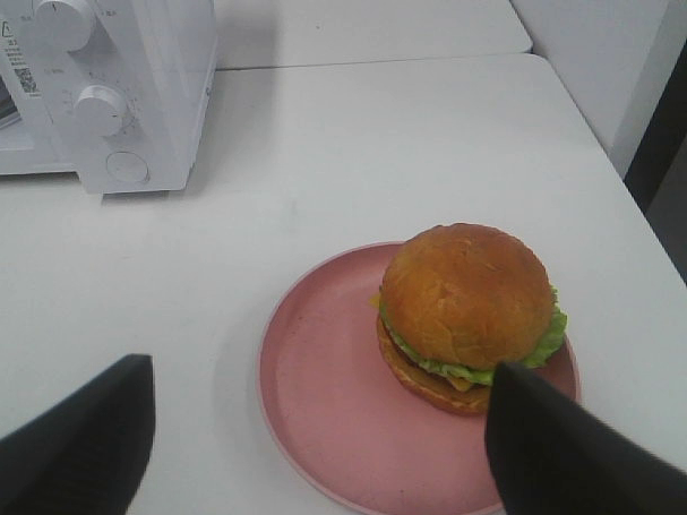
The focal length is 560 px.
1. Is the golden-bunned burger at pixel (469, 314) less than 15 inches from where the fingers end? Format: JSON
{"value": true}
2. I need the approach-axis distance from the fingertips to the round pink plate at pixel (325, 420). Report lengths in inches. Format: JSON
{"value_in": 7.8}
